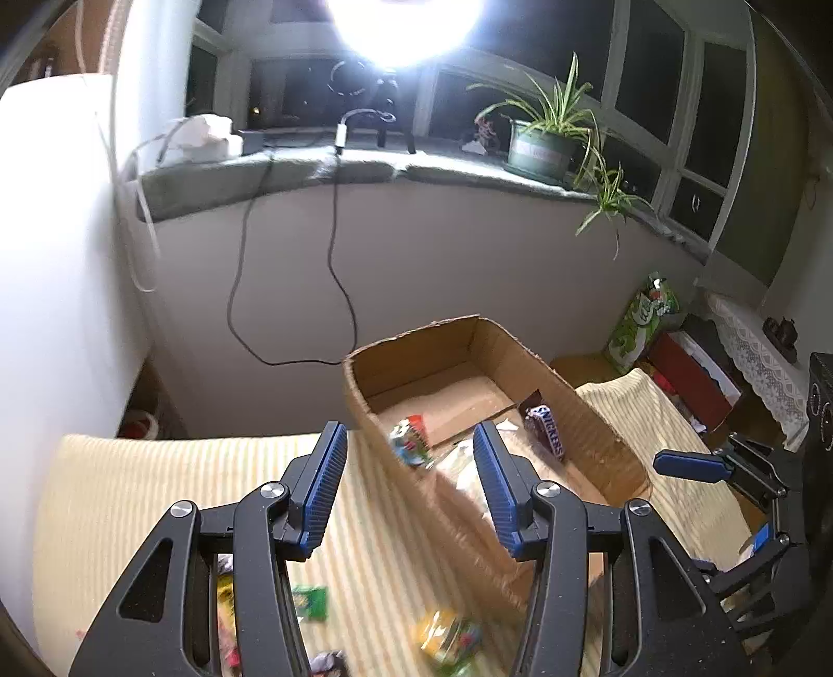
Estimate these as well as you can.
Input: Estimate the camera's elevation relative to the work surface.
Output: 24.7 cm
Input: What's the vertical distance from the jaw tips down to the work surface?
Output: 13.6 cm
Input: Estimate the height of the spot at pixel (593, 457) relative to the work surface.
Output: 2.9 cm
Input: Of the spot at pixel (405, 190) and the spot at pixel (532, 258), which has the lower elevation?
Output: The spot at pixel (532, 258)
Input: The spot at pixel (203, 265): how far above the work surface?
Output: 2.9 cm
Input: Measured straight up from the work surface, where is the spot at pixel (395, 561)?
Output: 0.0 cm
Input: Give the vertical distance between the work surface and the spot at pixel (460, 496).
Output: 2.9 cm
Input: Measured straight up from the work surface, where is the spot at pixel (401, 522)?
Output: 0.0 cm
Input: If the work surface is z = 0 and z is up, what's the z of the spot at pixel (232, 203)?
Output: 12.1 cm
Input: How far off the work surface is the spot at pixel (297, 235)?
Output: 6.3 cm
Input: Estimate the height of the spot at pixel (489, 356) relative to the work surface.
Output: 2.6 cm
